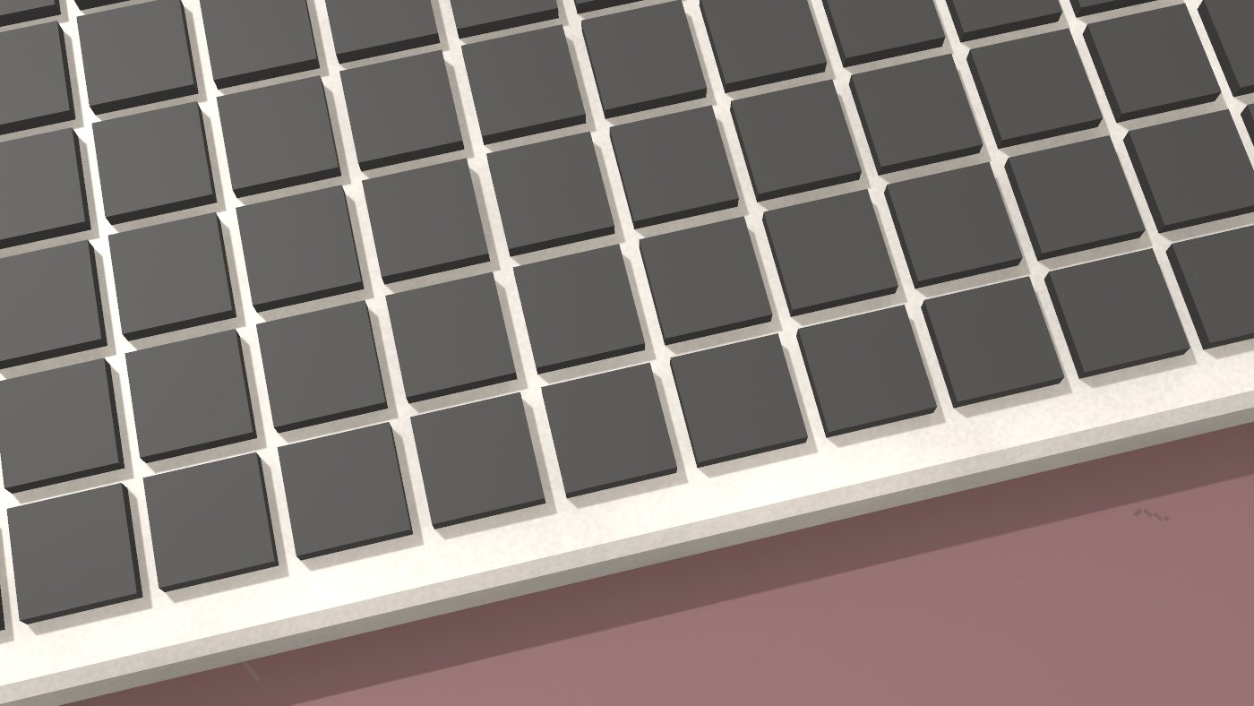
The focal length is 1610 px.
**Question:** What distance separates the surface at (x=1153, y=73) from the camera? Tell me briefly.
**Answer:** Depth: 24.7 cm.

**Question:** I want to know how far the surface at (x=748, y=44) is from the camera. Tell me briefly.
**Answer:** About 24.9 cm.

**Question:** How far is the surface at (x=710, y=510) from where the picture was taken? Tell me briefly.
**Answer:** The surface at (x=710, y=510) sits about 22.7 cm away.

**Question:** Give the 3D distance separating the surface at (x=748, y=44) and the surface at (x=819, y=209). Tell me briefly.
**Answer:** About 3.0 cm apart.

